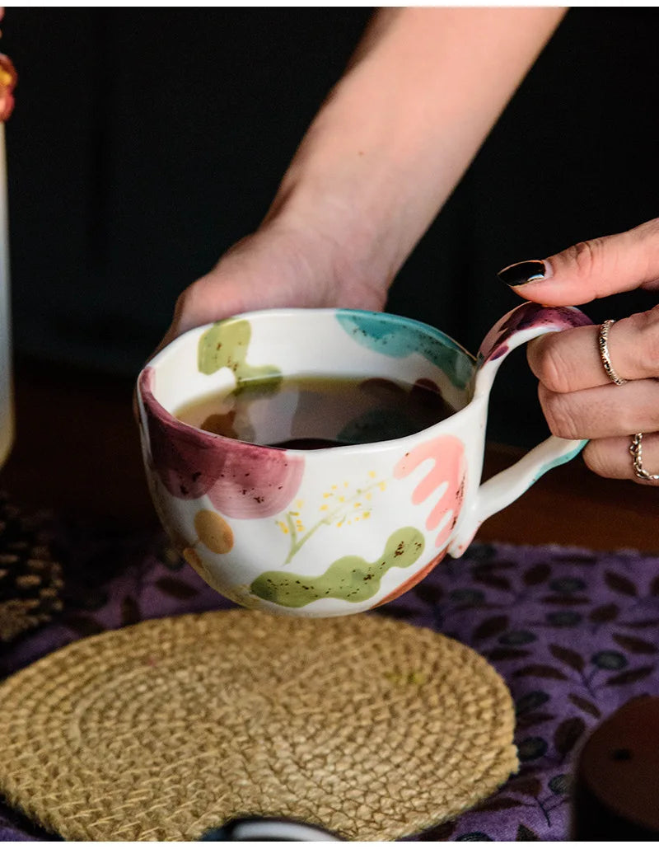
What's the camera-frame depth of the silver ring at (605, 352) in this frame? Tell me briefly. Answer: 47.1 cm or so.
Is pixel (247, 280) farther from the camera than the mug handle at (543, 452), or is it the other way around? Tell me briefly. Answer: pixel (247, 280)
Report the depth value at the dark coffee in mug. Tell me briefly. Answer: Around 51.8 cm.
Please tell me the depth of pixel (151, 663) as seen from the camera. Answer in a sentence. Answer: I'd estimate 54.9 cm.
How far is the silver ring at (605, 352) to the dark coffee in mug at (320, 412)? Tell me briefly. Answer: Looks like 9.8 cm.
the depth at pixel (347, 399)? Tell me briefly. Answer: Close to 52.4 cm.
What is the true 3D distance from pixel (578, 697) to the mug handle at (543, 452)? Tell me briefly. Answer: Looks like 9.5 cm.
